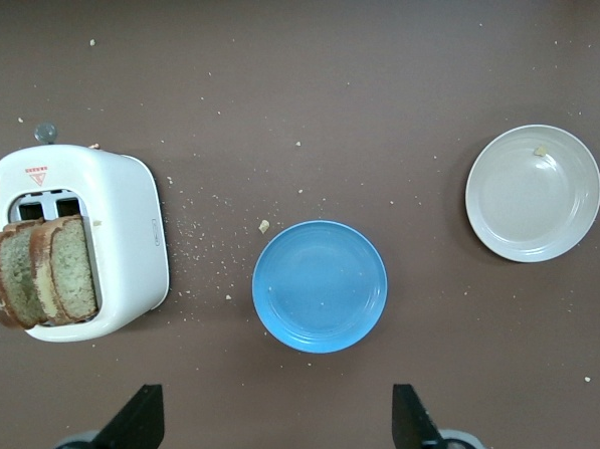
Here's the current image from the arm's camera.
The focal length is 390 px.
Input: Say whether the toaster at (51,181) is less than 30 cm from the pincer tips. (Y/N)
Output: N.
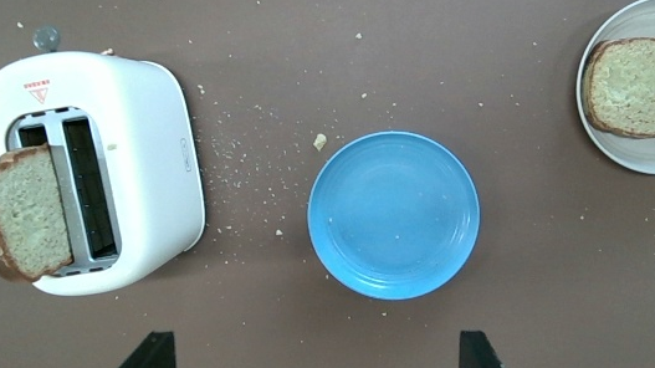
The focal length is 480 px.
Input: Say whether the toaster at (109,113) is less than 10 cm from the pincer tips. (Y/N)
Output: N.
